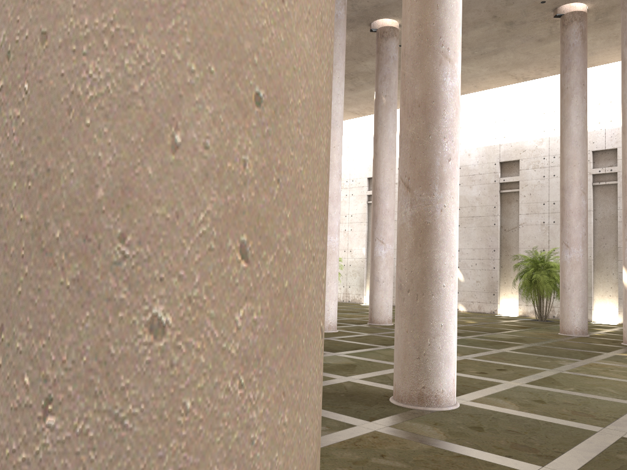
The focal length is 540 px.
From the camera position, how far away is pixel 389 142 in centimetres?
1857

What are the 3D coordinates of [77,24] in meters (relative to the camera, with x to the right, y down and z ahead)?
(-0.36, -0.32, 0.82)

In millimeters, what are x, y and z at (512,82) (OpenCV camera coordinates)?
(8956, -6837, 24399)

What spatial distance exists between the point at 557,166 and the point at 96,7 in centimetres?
2637

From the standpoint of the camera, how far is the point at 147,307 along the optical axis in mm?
809

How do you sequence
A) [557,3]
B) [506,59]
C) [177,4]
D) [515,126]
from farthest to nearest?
[515,126], [506,59], [557,3], [177,4]

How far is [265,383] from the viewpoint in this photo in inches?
35.9

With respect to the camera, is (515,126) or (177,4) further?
(515,126)

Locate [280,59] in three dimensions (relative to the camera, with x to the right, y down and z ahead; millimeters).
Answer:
(-58, -310, 956)

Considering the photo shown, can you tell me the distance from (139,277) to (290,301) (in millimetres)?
275

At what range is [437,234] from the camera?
6.80m

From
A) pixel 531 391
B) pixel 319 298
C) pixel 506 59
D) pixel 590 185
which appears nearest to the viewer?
pixel 319 298

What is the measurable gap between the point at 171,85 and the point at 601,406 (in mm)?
7871

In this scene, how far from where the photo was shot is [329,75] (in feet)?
3.75

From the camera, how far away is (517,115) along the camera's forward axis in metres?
25.9

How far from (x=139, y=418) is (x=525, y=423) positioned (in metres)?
6.28

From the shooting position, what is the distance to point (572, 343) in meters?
14.5

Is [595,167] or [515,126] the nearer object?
[595,167]

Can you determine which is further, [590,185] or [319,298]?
[590,185]

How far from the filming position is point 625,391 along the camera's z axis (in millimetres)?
8228

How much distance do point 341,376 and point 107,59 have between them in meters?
8.29

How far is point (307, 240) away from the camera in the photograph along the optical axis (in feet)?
3.34

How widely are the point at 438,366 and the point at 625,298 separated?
1063 cm
